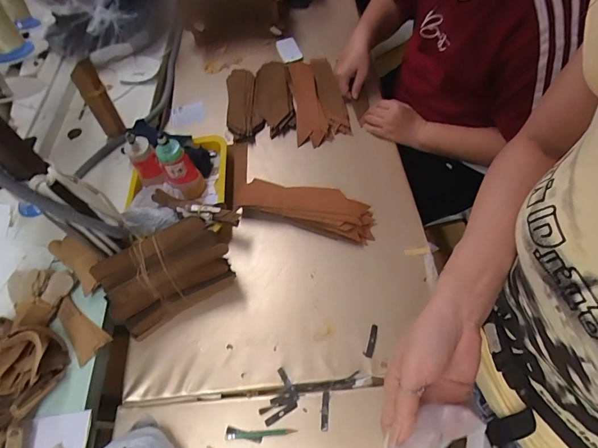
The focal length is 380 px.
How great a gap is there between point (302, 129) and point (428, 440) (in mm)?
681

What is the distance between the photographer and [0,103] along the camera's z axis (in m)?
0.56

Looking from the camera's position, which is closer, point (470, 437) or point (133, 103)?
point (470, 437)

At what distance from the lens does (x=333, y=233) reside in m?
0.69

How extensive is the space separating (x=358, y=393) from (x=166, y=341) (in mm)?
320

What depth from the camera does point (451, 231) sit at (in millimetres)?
1326

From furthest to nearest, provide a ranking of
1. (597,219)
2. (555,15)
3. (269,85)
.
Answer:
(269,85) → (555,15) → (597,219)

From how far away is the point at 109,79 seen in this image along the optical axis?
1001 mm

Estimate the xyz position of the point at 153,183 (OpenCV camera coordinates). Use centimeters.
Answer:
(-29.1, -8.1, 75.3)

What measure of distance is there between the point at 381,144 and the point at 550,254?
596 mm

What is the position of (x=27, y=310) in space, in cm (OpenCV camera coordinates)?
(-43.3, 13.8, 60.3)

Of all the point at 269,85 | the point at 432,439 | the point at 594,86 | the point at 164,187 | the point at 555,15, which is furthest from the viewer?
the point at 269,85

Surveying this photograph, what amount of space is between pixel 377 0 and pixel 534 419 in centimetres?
91.5

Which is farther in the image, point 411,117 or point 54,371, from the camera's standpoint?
point 411,117

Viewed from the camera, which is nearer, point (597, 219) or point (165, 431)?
point (597, 219)

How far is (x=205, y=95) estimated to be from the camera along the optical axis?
1.14 metres

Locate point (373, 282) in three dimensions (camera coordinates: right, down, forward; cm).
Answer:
(12.8, 10.2, 65.4)

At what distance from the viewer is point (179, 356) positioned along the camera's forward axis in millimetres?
614

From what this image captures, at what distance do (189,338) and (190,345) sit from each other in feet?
0.04

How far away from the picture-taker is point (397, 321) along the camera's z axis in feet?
2.01

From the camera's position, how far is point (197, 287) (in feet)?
2.01

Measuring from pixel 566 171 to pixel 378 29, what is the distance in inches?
29.88

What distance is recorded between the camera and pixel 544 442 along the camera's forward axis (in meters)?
0.38
